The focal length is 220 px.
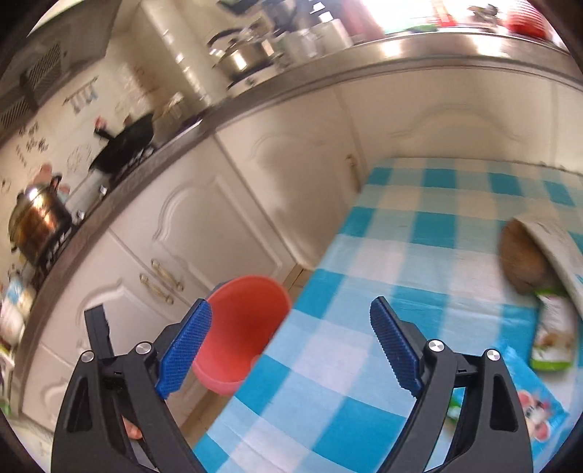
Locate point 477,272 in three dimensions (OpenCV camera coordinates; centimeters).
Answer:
(17.8, 3.0, 16.1)

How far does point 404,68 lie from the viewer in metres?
0.236

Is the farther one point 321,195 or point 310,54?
point 321,195

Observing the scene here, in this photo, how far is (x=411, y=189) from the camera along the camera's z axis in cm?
28.6

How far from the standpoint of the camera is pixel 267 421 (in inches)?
5.86

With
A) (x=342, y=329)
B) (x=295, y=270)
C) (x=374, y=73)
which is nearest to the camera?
(x=342, y=329)

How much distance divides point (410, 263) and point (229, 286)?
0.335 metres

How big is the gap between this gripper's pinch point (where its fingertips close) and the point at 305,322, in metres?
0.096

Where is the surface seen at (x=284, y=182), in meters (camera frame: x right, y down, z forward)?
(-0.025, -0.165, 0.616)

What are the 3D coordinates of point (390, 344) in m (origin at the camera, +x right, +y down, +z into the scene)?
(0.042, 0.045, 0.083)

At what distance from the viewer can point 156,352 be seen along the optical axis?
66 mm

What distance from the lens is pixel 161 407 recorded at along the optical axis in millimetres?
41

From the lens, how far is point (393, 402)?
12.4cm

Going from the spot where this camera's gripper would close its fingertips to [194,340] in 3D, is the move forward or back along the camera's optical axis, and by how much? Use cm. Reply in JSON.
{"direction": "back", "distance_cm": 4.2}

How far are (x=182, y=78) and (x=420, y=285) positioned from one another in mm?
1104

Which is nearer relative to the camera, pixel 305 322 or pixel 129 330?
pixel 305 322

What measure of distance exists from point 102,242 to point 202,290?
1.121ft

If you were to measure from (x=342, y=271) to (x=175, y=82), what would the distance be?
1.094 metres

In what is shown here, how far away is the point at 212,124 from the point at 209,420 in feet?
3.434

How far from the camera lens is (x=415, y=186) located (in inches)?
11.33

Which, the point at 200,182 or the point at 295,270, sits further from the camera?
the point at 295,270

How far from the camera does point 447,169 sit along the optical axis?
11.05 inches

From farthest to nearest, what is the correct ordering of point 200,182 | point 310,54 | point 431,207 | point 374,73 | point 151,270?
point 200,182
point 151,270
point 310,54
point 374,73
point 431,207

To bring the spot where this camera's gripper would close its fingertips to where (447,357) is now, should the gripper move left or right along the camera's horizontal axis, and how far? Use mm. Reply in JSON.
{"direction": "right", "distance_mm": 53}

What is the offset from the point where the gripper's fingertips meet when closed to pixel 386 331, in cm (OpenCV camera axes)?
(4.1, 0.4, -4.1)

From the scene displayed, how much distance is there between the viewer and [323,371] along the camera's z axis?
16.8 cm

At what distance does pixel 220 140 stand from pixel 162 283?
45.7cm
